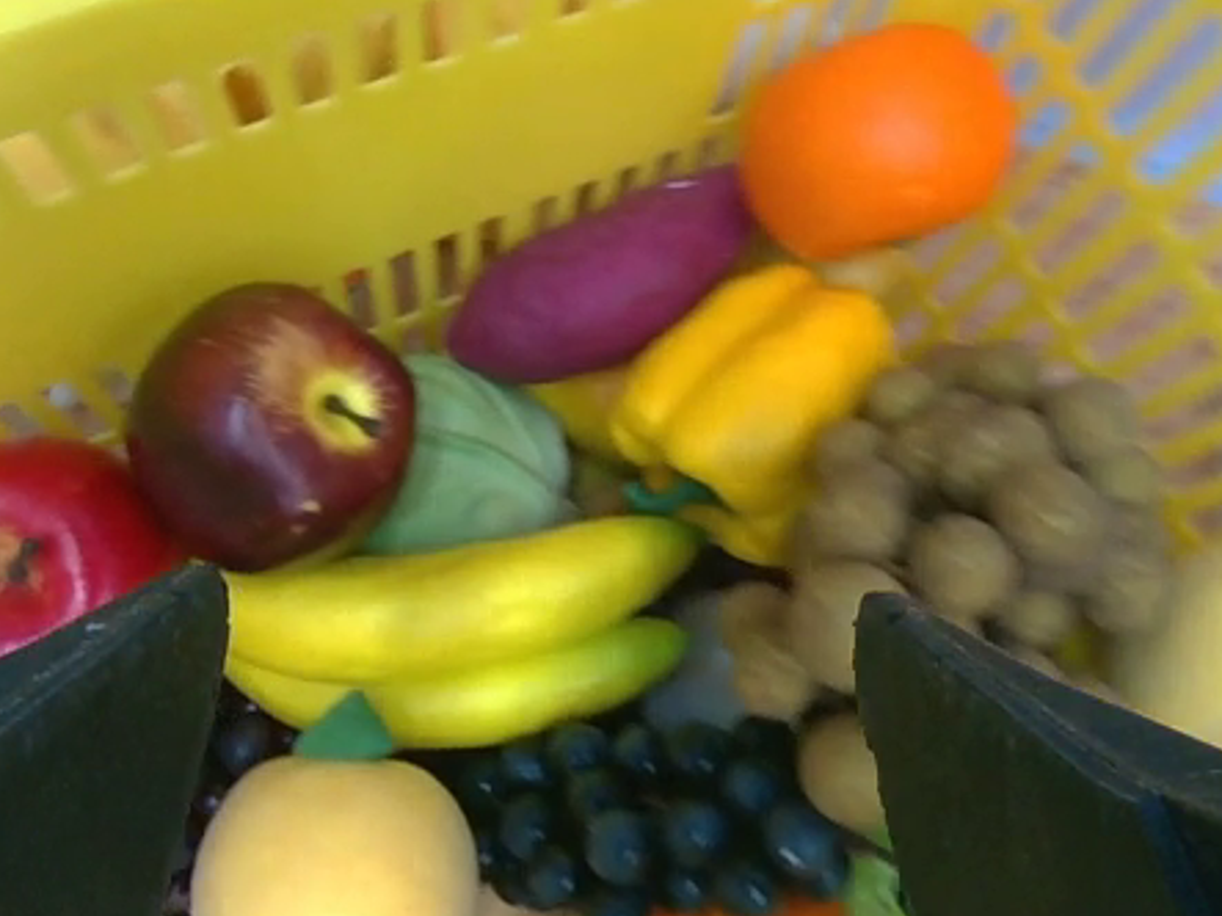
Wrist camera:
What width must the gripper clear to close on the orange?
A) 14.2 inches B) 30.7 inches C) 6.5 inches D) 3.0 inches
Answer: D)
What's the 3D distance the food located at column 470, row 627 to the red apple located at column 15, row 550?
A) 1.0 inches B) 2.2 inches C) 4.9 inches
Answer: C)
